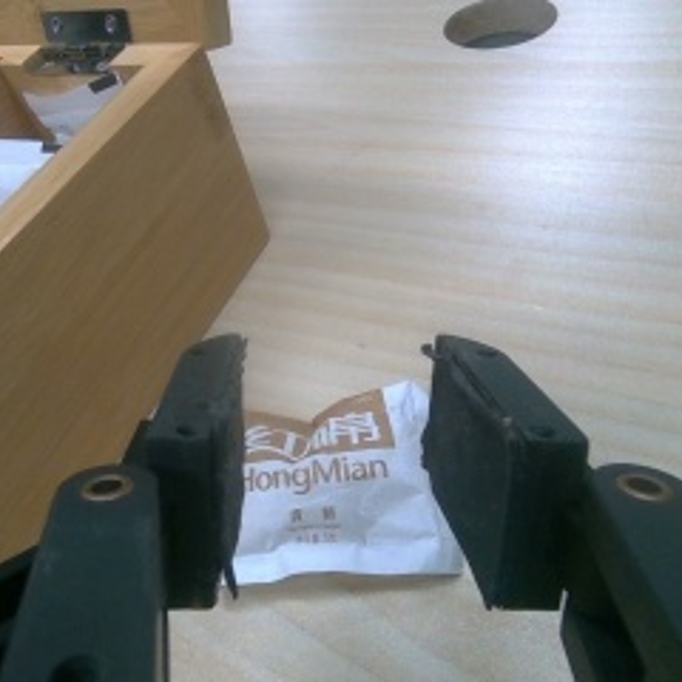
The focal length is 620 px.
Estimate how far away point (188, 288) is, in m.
0.191
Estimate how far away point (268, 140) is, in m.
0.269
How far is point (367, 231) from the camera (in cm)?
21.7
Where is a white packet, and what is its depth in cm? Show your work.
Location: (342, 512)
Edges: (339, 405), (348, 570)
Apparent size = √((348 − 339)² + (570 − 405)²) = 165 px
Physical size ≈ 4.0 cm
Distance from the camera = focal length × physical size / apparent size = 620 × 4.0 / 165 = 15.0 cm
